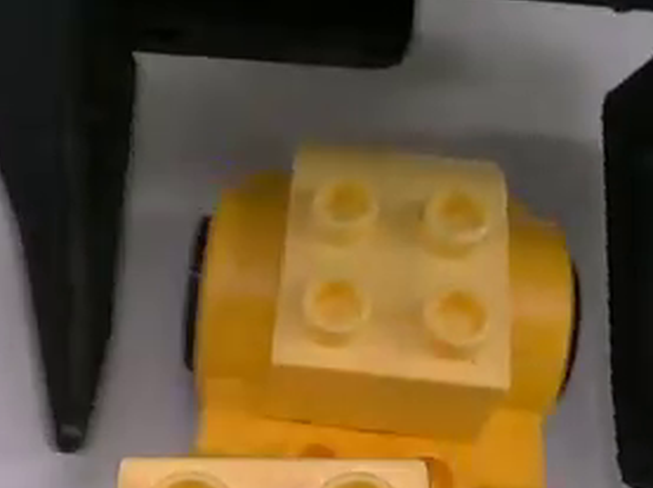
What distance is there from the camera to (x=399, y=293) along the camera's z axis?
127mm

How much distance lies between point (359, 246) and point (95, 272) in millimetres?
39

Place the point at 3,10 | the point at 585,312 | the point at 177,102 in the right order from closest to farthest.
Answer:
the point at 3,10, the point at 585,312, the point at 177,102

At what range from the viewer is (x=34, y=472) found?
0.485 feet

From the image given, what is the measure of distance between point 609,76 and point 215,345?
0.12m

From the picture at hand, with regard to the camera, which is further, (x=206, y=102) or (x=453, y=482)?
(x=206, y=102)

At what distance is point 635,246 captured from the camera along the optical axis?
0.517 feet

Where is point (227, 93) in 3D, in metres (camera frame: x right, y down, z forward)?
(-0.022, -0.032, 0.201)

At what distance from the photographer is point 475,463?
131 mm

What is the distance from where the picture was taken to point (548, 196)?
193 millimetres

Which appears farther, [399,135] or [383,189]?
[399,135]

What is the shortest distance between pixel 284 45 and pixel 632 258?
6.9cm

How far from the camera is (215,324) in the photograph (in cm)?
13.5

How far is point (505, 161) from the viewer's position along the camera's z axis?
0.648 ft

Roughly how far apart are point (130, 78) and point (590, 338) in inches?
3.76

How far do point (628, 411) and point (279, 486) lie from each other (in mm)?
76

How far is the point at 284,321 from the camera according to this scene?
0.12 meters

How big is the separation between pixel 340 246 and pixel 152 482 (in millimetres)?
50

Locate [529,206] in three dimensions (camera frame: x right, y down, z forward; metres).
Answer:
(0.041, -0.007, 0.191)

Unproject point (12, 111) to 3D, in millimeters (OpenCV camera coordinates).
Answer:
(-41, -17, 121)

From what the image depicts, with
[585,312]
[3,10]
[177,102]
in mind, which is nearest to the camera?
[3,10]

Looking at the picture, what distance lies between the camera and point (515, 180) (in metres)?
0.20

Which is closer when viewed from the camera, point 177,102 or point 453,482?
point 453,482
